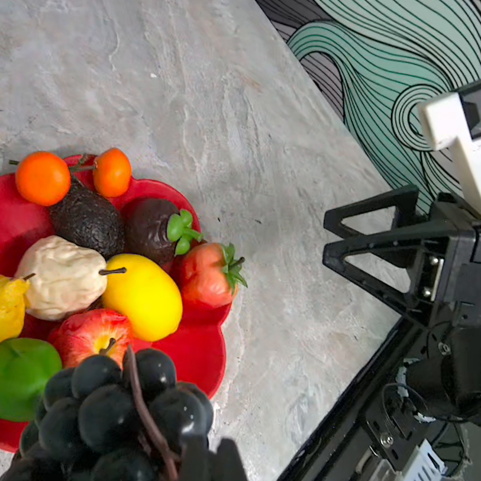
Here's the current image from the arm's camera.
If you rotated the image a half turn, which side of the strawberry at pixel (x=212, y=280) would the orange at pixel (x=43, y=178) be on, left or right?
[A] left
[B] right
B
If the camera had to face away from the orange at pixel (x=43, y=178), which way would it rotate, left or right?
[A] left
[B] right
B
Which side should I shove the red fruit bowl at pixel (x=7, y=223) from, right or left, so it slides out of the frame across the closer side edge?
[A] right
[B] left
A
If this photo were flipped left-to-right, on which side would the red fruit bowl at pixel (x=7, y=223) appear, left or right?
[A] left
[B] right
B
Using top-left origin pixel coordinates, which of the orange at pixel (x=43, y=178) or the strawberry at pixel (x=212, y=280) has the minimum vertical coordinate?
[A] the strawberry
[B] the orange
B
